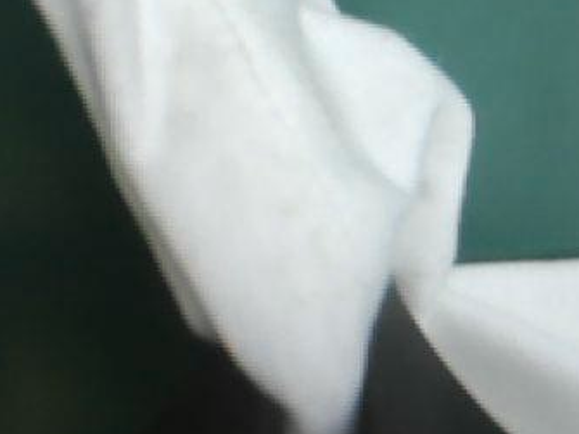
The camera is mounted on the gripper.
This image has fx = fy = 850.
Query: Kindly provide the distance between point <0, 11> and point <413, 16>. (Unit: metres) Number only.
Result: 0.059
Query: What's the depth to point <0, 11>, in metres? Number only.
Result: 0.120
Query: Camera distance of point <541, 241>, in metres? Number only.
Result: 0.127
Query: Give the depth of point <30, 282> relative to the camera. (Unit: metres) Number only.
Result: 0.129
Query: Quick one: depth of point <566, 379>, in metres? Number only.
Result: 0.127
